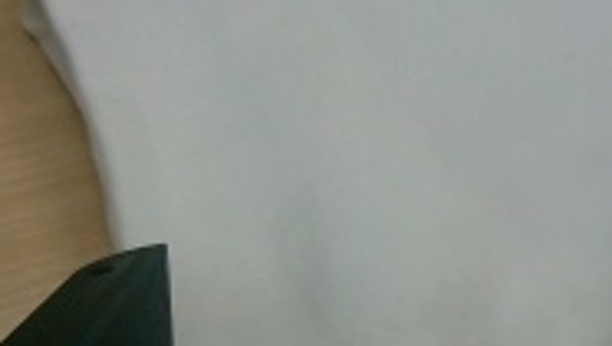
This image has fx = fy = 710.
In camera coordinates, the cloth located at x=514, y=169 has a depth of 179 millimeters.
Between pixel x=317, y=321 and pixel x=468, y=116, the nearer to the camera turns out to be pixel x=317, y=321.
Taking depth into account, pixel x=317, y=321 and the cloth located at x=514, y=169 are 71 millimeters apart.
